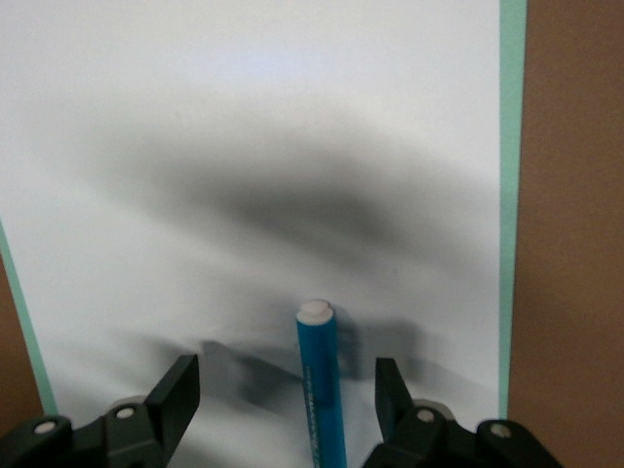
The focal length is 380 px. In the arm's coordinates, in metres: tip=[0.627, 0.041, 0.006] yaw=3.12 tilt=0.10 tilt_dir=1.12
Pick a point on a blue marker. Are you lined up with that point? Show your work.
Blue marker: pixel (315, 316)
Going straight down, the gripper lands at: (291, 363)
Gap right in the image ≈ 0.011 m
Gap up in the image ≈ 0.027 m
Image right, in the arm's axes = (cos(yaw), sin(yaw)) = (cos(3.12), sin(3.12)) = (-1.000, 0.022)
Image up, in the arm's axes = (-sin(yaw), cos(yaw)) = (-0.022, -1.000)
Move = gap right × image right + gap up × image up = 0.011 × (-1.000, 0.022) + 0.027 × (-0.022, -1.000) = (-0.012, -0.027) m
New position = tip + move = (0.627, 0.041) + (-0.012, -0.027) = (0.615, 0.014) m
Distance to move = √((-0.012)² + (-0.027)²) = 0.030 m
Lined up (within 0.02 m)? 0.030 ≥ 0.02, so no
